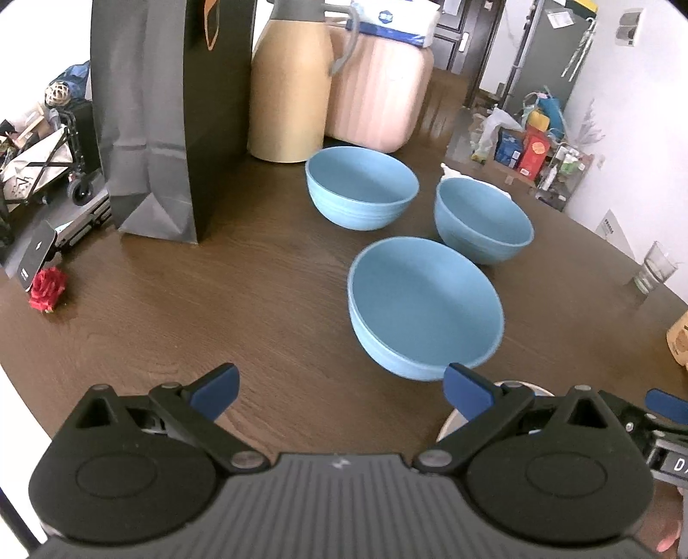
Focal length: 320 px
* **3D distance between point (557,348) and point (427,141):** 25 inches.
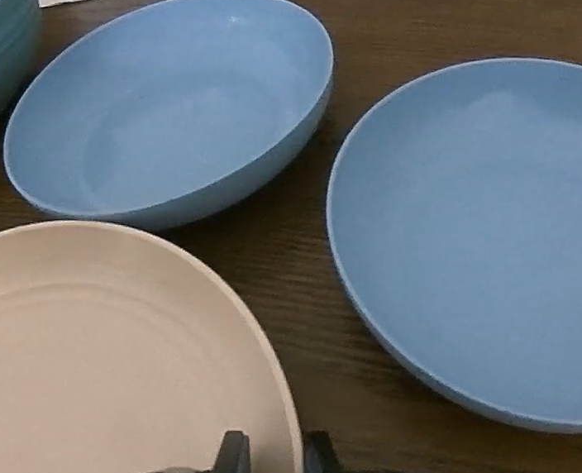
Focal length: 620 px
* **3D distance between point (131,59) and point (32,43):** 2 inches.
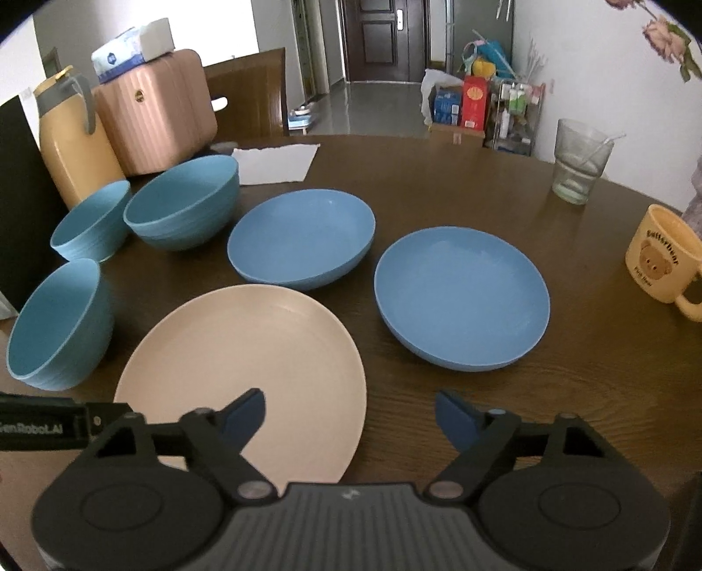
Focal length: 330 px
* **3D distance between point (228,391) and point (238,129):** 28 inches.
